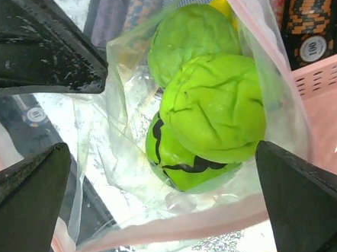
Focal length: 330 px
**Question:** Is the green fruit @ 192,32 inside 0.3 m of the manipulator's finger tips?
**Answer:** Yes

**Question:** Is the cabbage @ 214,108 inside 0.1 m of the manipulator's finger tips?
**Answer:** Yes

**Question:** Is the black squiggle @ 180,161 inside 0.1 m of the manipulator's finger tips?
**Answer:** Yes

